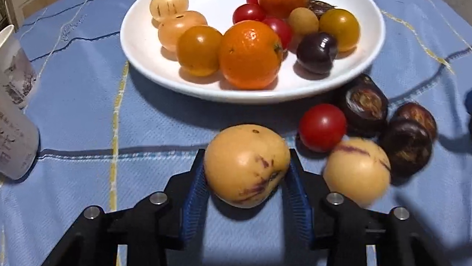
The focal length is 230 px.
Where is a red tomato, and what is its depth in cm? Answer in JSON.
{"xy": [322, 127], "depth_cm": 12.6}
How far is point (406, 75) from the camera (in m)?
0.18
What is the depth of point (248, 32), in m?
0.14
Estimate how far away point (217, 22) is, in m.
0.23
